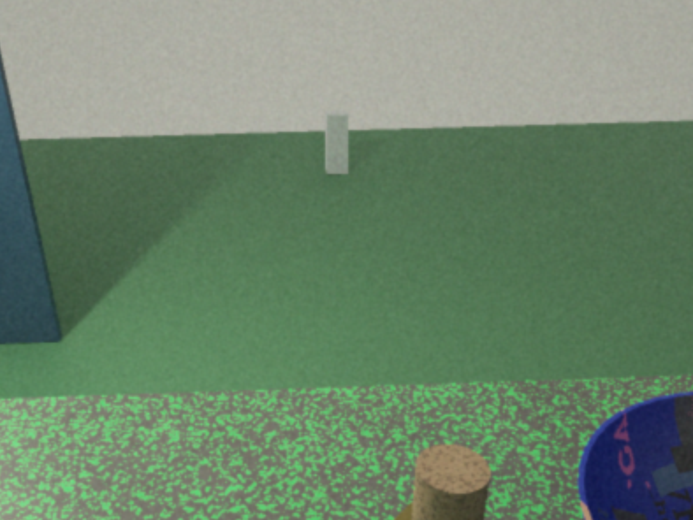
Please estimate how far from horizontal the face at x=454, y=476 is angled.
0 deg

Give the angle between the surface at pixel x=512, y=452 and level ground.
0 deg

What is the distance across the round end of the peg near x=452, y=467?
3 cm

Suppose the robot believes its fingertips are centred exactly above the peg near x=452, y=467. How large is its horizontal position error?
15 cm

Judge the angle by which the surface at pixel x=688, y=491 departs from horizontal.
43 deg

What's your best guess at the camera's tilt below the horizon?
23 deg

